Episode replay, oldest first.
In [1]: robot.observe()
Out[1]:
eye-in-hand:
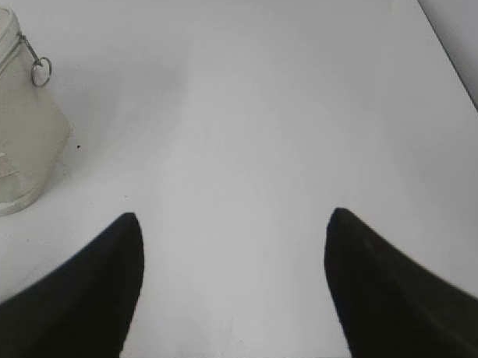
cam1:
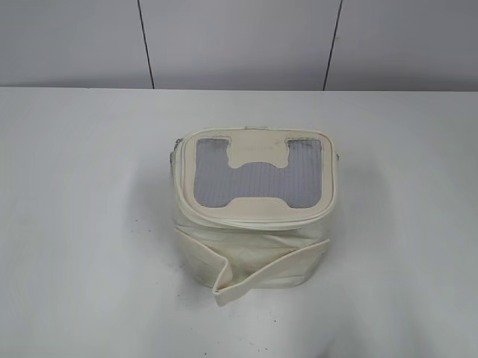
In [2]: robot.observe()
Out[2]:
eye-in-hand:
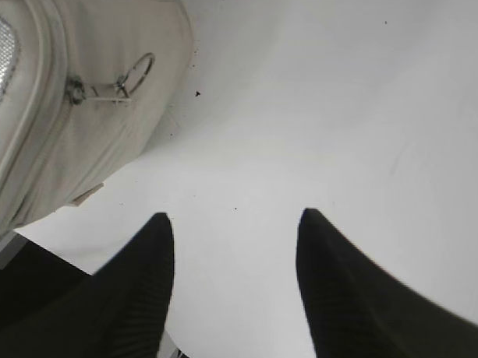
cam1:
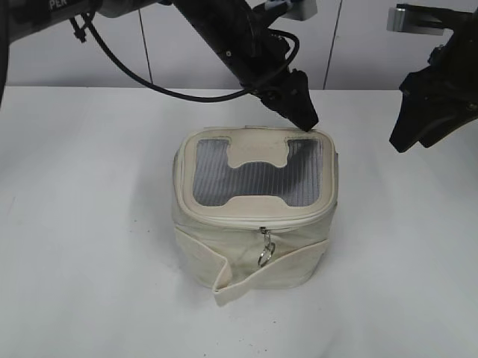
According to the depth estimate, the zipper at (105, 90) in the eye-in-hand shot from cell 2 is 6.8 inches from the camera.
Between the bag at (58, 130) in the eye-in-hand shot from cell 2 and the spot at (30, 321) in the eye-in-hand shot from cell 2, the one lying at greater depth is the bag at (58, 130) in the eye-in-hand shot from cell 2.
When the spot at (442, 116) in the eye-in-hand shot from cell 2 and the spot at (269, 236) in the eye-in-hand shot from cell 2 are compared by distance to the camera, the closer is the spot at (442, 116) in the eye-in-hand shot from cell 2.
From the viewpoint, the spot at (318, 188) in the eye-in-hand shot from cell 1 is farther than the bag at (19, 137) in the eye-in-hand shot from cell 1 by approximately 2.1 inches.
